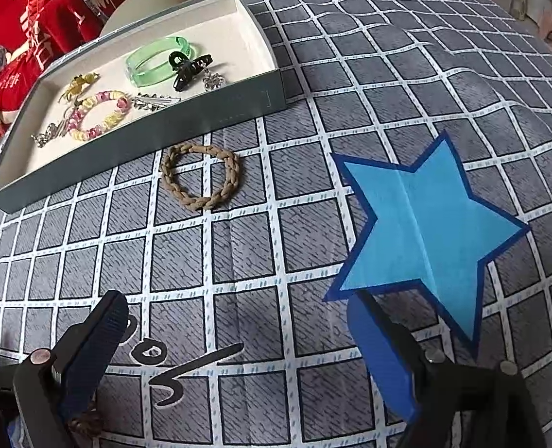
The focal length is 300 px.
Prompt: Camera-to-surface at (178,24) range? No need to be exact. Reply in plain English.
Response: The depth at the surface at (178,24) is 29 centimetres.

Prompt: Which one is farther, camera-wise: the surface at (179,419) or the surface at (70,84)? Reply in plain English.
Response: Between the surface at (179,419) and the surface at (70,84), the more distant from the lens is the surface at (70,84).

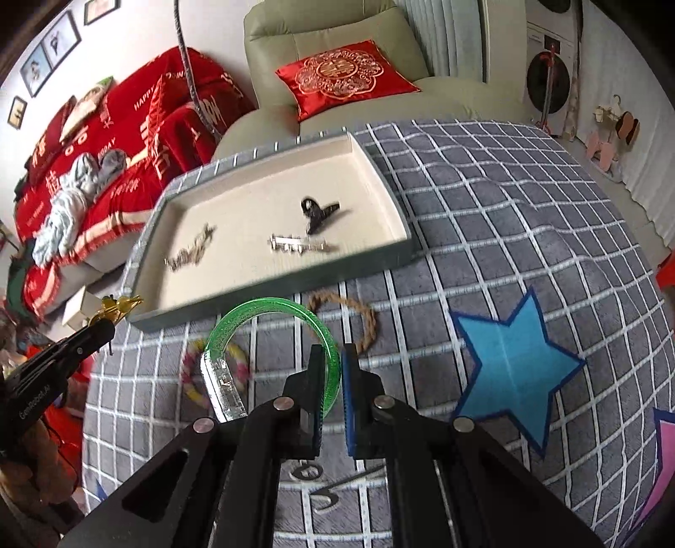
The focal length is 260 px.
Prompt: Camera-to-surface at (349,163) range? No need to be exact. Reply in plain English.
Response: The depth at the surface at (349,163) is 31 centimetres.

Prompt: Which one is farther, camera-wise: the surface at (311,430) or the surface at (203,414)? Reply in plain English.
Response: Between the surface at (311,430) and the surface at (203,414), the more distant from the lens is the surface at (203,414).

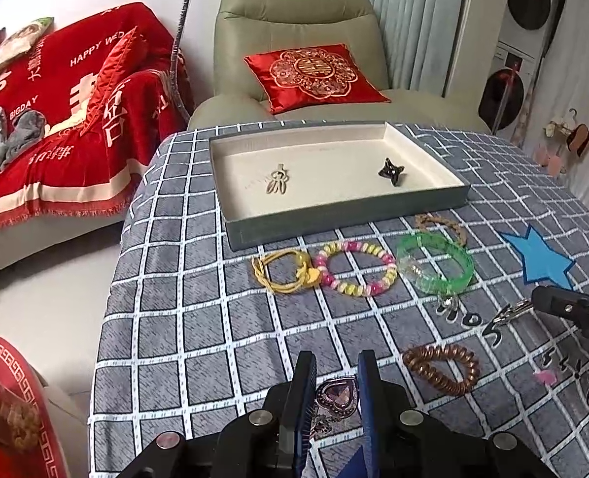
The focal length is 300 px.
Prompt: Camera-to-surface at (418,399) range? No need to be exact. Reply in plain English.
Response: The depth at the surface at (418,399) is 17 centimetres.

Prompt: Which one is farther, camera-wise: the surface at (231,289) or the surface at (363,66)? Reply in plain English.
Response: Between the surface at (231,289) and the surface at (363,66), the more distant from the lens is the surface at (363,66).

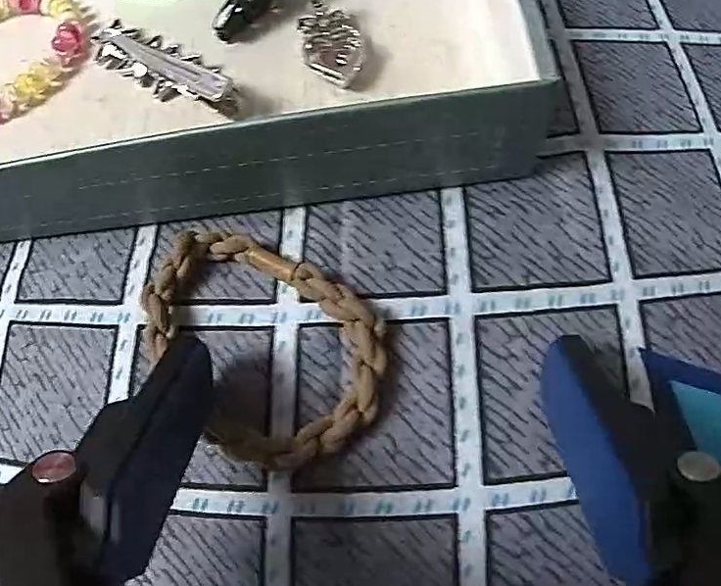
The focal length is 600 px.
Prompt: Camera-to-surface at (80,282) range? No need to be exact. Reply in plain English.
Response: The depth at the surface at (80,282) is 14 centimetres.

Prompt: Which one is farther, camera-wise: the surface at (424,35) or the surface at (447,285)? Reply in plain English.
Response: Between the surface at (424,35) and the surface at (447,285), the more distant from the lens is the surface at (424,35).

